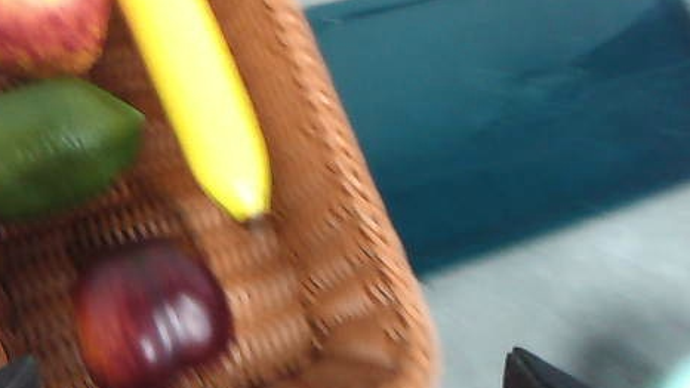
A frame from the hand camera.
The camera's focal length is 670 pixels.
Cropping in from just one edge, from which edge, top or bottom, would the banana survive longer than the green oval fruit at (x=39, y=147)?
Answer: Bottom
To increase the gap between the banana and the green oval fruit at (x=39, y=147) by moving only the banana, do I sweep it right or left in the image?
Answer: Right
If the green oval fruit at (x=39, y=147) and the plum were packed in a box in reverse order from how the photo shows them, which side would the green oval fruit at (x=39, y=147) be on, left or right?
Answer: Right
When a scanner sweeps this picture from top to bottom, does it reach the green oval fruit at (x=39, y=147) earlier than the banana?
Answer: No
